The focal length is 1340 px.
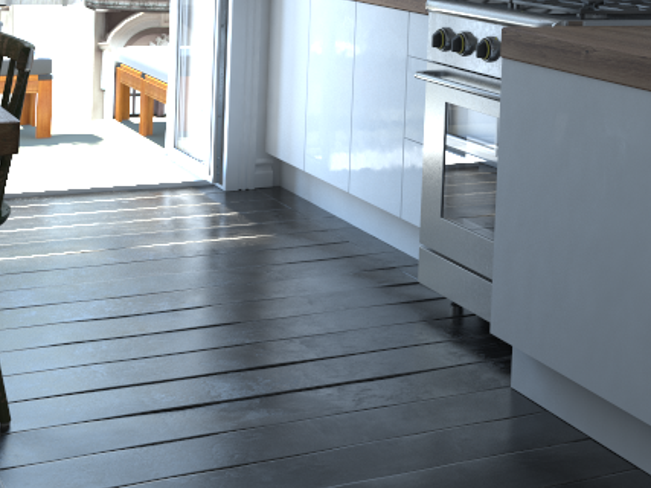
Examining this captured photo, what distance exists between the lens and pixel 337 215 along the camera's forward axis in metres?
5.05

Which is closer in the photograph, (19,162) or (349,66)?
(349,66)

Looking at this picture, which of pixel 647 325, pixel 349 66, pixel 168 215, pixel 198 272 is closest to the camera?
pixel 647 325

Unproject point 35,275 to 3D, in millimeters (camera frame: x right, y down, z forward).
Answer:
(-863, 81, 4244)

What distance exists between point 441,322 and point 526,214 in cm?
81

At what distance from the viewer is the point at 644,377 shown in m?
2.76

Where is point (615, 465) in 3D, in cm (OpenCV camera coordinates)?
(61, 46, 294)

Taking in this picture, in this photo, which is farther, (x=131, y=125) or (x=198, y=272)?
(x=131, y=125)

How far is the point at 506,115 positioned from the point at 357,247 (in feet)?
5.06

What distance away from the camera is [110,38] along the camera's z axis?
13.5 meters

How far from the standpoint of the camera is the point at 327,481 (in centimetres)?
286

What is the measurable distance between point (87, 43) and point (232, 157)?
8.45 meters

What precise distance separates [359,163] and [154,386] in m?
1.54

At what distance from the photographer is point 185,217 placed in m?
5.00

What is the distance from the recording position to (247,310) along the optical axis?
3941 millimetres

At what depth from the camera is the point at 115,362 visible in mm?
3518

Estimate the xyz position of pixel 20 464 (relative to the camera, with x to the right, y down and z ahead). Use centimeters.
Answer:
(-61, 43, 294)

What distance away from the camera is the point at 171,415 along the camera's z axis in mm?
3193

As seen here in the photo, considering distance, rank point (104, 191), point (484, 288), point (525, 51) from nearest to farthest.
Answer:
point (525, 51)
point (484, 288)
point (104, 191)

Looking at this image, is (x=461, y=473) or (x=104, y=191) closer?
(x=461, y=473)

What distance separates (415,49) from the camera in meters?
4.24

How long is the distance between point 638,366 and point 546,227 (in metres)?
0.41

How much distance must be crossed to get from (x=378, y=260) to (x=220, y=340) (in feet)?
3.06
